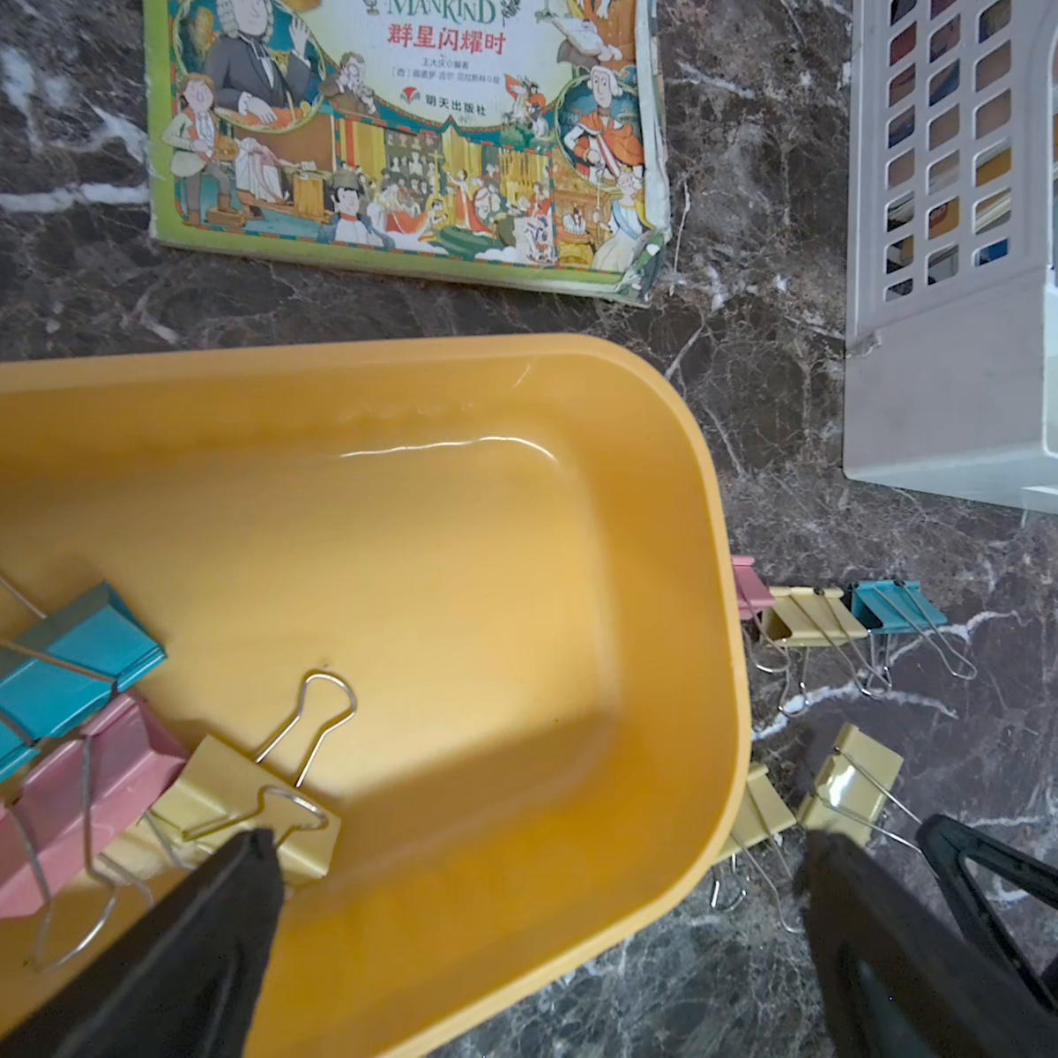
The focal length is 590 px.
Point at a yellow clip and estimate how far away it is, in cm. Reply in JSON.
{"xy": [843, 787], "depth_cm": 28.8}
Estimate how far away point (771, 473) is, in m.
0.29
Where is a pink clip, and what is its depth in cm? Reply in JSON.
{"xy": [137, 755], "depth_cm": 15.6}
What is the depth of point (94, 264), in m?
0.18
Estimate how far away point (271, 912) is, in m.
0.09
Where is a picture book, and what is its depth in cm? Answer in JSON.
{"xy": [413, 137], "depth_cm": 21.2}
